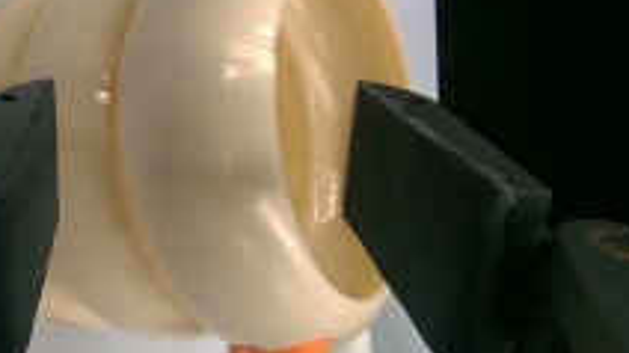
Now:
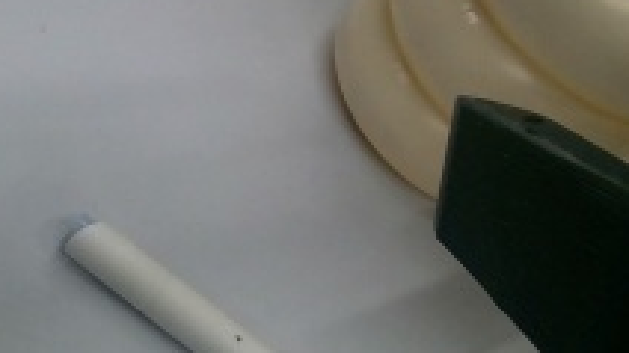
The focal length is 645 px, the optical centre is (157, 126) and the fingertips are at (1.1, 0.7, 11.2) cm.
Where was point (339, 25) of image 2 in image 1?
out of view
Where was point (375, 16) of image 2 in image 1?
[14, 35]
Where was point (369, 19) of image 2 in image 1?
[8, 34]
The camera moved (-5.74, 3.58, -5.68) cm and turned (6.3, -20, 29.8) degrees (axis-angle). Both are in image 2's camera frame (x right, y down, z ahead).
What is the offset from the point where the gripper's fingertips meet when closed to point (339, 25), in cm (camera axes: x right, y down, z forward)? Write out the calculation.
In image 1: out of view, so can't triangulate
Estimated depth ≈ 24.2 cm
Right of the camera = (x − centre x) × depth ÷ focal length = (339 − 157) × 24.2 ÷ 645 = 6.8 cm
Down from the camera = (y − centre y) × depth ÷ focal length = (25 − 126) × 24.2 ÷ 645 = -3.8 cm
Offset = (right, down, depth) − fingertips = (6.8, -3.8, 24.2) − (1.1, 0.7, 11.2) = (5.7, -4.5, 13.0) cm
Is that point where the fingertips would close? no
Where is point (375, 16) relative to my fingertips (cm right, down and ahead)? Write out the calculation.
In image 1: (14, 35)
Lens distortion: small
Without the rotation = (14, 35) rotated by (-6.3, 20, -29.8) degrees = (225, 129)
Parallax in x = 225 − 375 = -150 px
Pixels from centre = 225 − 157 = 68 px
Depth = (focal length × move right − pixels from centre × move ahead) ÷ parallax = (645 × (-5.74) − 68 × (-5.68)) ÷ (-150) = (-3702.3 − (-386.24)) ÷ (-150) = -3316.06 ÷ (-150) = 22.1 cm
Right of the camera = (x − centre x) × depth ÷ focal length = (375 − 157) × 22.1 ÷ 645 = 7.5 cm
Down from the camera = (y − centre y) × depth ÷ focal length = (16 − 126) × 22.1 ÷ 645 = -3.8 cm
Offset = (right, down, depth) − fingertips = (7.5, -3.8, 22.1) − (1.1, 0.7, 11.2) = (6.4, -4.5, 10.9) cm
Is that point where the fingertips would close? no
